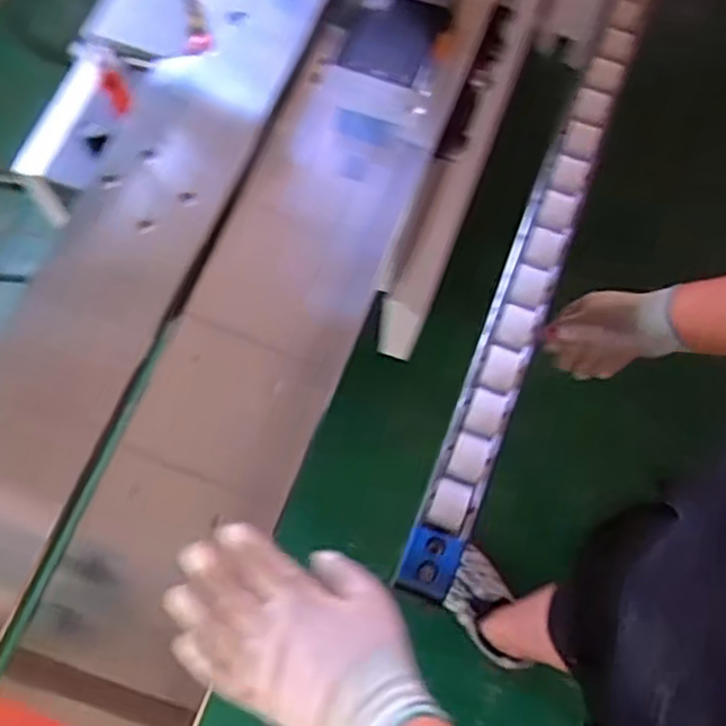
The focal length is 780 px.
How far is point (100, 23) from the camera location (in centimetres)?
131.4

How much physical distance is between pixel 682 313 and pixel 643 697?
0.32m

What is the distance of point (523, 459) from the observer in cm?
160.0

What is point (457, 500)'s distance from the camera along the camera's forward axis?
0.58 meters

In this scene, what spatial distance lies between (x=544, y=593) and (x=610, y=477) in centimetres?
47.9

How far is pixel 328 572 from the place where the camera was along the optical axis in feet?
1.77

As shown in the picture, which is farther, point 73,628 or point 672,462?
point 73,628

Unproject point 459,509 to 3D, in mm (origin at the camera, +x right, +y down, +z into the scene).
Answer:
(72, 107, 577)

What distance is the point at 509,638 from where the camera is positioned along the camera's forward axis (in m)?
1.30

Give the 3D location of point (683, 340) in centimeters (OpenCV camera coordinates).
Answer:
(28.8, -2.0, 69.6)

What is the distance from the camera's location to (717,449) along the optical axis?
1.55m

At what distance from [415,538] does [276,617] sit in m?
0.12

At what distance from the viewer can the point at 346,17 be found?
78.3cm

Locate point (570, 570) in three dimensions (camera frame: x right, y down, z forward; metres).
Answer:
(0.423, 0.421, 1.600)

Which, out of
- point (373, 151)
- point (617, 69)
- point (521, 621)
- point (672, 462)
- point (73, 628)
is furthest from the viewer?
point (73, 628)

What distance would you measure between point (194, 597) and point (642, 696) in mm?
291

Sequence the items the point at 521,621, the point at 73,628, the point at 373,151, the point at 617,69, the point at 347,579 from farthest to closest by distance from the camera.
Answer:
1. the point at 73,628
2. the point at 521,621
3. the point at 373,151
4. the point at 617,69
5. the point at 347,579

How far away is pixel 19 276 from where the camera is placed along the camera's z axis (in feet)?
5.53

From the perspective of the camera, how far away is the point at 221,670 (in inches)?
20.19

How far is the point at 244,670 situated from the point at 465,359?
3.959 feet

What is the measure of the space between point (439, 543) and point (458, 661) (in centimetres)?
92.2

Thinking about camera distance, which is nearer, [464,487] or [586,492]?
[464,487]
